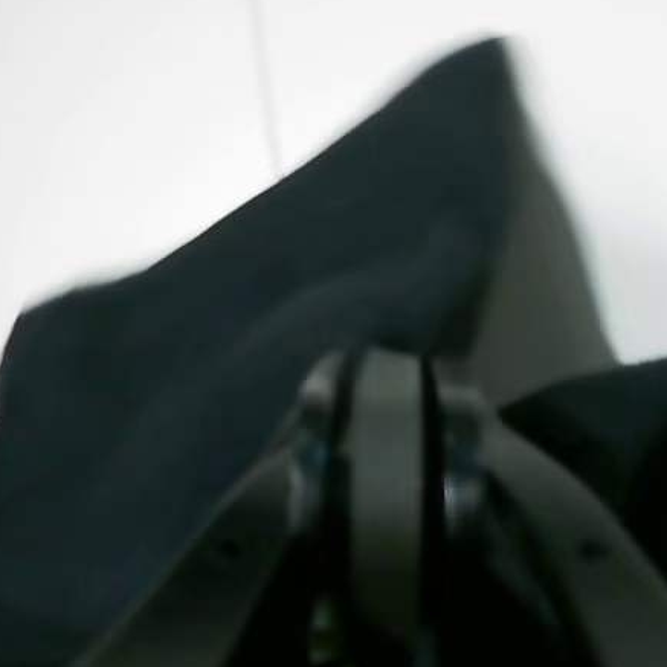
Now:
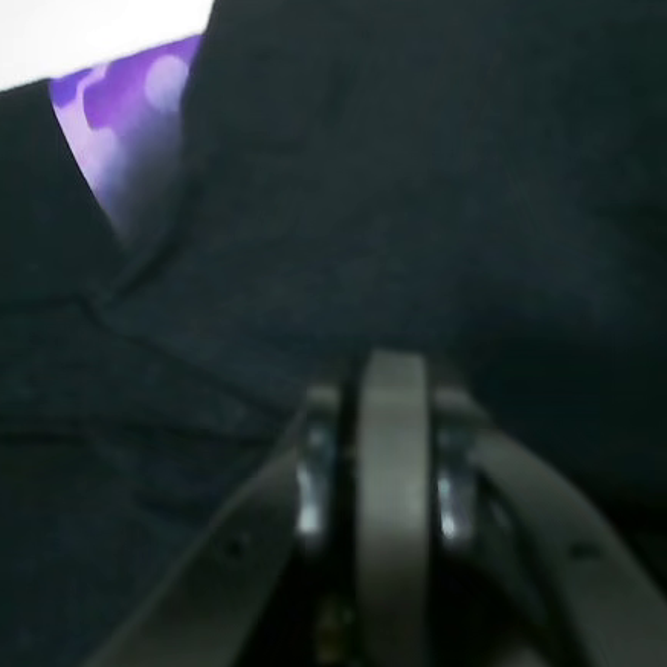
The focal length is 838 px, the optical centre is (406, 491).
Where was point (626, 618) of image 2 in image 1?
on the gripper
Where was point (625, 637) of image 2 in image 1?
on the gripper
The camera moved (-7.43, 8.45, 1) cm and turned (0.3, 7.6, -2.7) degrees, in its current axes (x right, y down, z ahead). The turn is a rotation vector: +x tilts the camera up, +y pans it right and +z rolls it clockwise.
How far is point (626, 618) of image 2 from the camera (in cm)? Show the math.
Match in image 1: it moves with the camera, so can't triangulate
Depth by eye ≈ 7.6 cm
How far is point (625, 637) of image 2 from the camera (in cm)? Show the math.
Match in image 1: it moves with the camera, so can't triangulate
Depth by eye ≈ 7.4 cm
